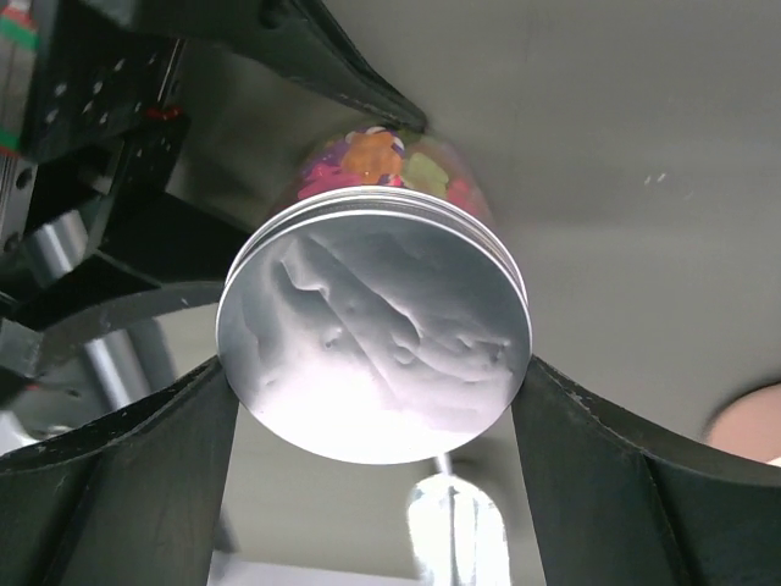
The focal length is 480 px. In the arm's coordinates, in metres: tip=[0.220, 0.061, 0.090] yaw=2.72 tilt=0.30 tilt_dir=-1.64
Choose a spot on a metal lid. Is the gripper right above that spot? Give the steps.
Metal lid: pixel (375, 332)
Going straight down, the gripper lands at: (378, 361)
Gap right in the image ~ 0.002 m
Gap up in the image ~ 0.026 m
Image right, in the arm's axes = (cos(yaw), sin(yaw)) = (cos(2.72), sin(2.72)) = (-0.912, 0.409)
Image up, in the arm's axes = (-sin(yaw), cos(yaw)) = (-0.409, -0.912)
Move = gap right * image right + gap up * image up = 0.002 * (-0.912, 0.409) + 0.026 * (-0.409, -0.912) = (-0.012, -0.023) m
New position = tip + move = (0.220, 0.061) + (-0.012, -0.023) = (0.208, 0.038) m
Distance to move = sqrt((-0.012)**2 + (-0.023)**2) = 0.026 m
Lined up (within 0.02 m)? 0.026 >= 0.02, so no
